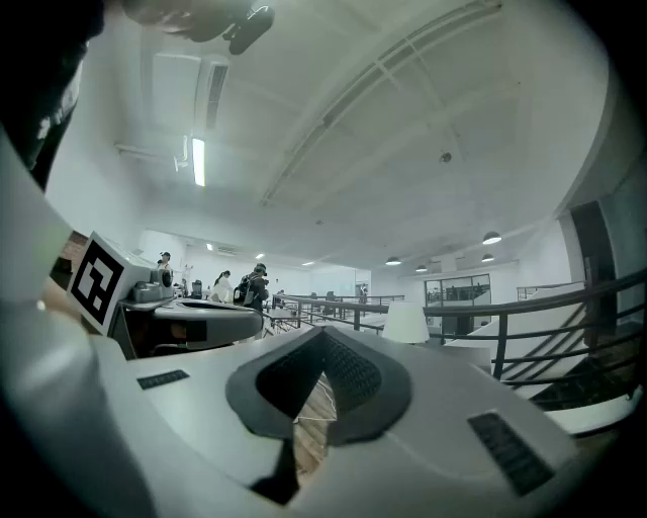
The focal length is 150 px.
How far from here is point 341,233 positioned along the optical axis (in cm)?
512.5

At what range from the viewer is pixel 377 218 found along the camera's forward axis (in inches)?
184.90

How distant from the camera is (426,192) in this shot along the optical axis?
132.86 inches

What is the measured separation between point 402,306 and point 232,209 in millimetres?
4702

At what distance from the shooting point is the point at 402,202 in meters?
3.880

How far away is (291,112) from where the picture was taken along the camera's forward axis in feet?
5.830

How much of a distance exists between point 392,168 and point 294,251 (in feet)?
11.709

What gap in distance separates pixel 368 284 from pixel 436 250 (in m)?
3.287

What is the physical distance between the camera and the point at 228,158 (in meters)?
2.511

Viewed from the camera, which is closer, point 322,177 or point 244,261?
point 322,177

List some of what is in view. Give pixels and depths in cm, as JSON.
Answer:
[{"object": "lamp", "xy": [408, 325], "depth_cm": 56.3}]

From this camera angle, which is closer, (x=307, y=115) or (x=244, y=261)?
(x=307, y=115)

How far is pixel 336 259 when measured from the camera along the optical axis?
5.190m

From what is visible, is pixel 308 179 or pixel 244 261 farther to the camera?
pixel 244 261

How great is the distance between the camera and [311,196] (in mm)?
3953

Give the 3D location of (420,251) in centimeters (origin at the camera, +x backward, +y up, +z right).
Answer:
(-564.7, 10.6, 392.2)

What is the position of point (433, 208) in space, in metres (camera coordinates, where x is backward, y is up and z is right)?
(-3.895, 1.342, 3.251)

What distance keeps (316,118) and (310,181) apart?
1.633 m
